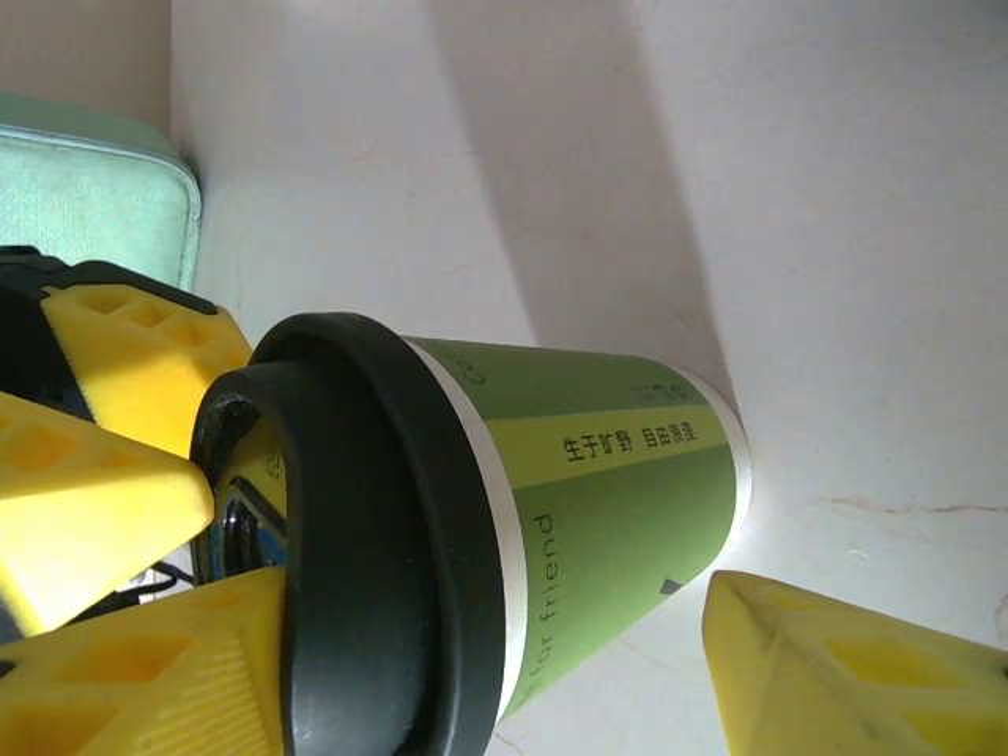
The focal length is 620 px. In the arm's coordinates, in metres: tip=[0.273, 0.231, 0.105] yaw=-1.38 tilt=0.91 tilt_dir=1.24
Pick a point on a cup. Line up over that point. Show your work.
Cup: pixel (615, 474)
Spot straight below the gripper: (509, 599)
Error right in the image ≈ -0.006 m (measured in the arm's xy plane; from this camera angle, the point appears right of the landing spot)
Error up in the image ≈ 0.013 m
Image right, in the arm's axes = (cos(yaw), sin(yaw)) = (cos(-1.38), sin(-1.38)) = (0.190, -0.982)
Image up, in the arm's axes = (-sin(yaw), cos(yaw)) = (0.982, 0.190)
Move = error right · image right + error up · image up = -0.006 · (0.190, -0.982) + 0.013 · (0.982, 0.190) = (0.012, 0.008) m
Target = tip + move = (0.273, 0.231) + (0.012, 0.008) = (0.285, 0.239) m
Length of the move = √(0.012² + 0.008²) = 0.014 m
Lined up before moving (within 0.02 m)? 0.014 < 0.02, so yes
